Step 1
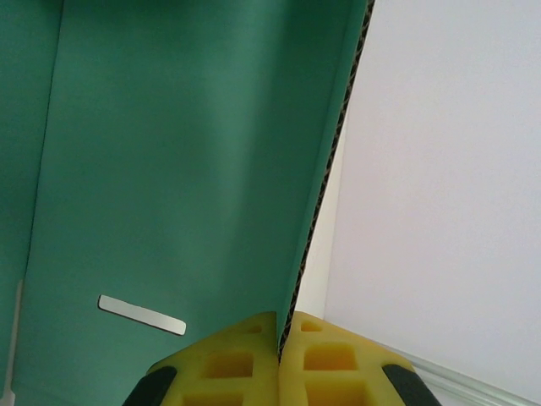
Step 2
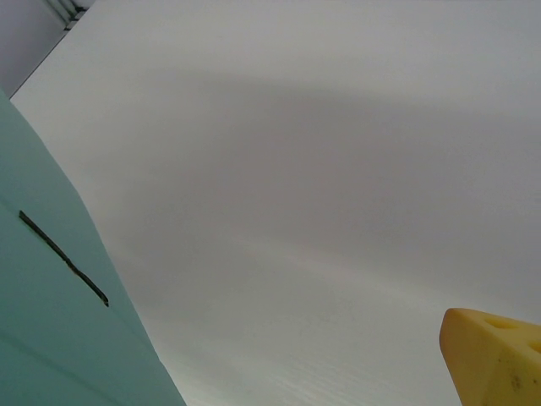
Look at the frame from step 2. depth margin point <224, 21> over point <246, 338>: 23 cm
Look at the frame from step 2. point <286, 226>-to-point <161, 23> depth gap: 23 cm
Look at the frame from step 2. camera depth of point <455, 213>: 29 cm
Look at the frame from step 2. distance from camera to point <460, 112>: 33 cm
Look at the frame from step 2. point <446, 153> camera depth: 32 cm
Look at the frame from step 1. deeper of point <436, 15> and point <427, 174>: Point <427, 174>
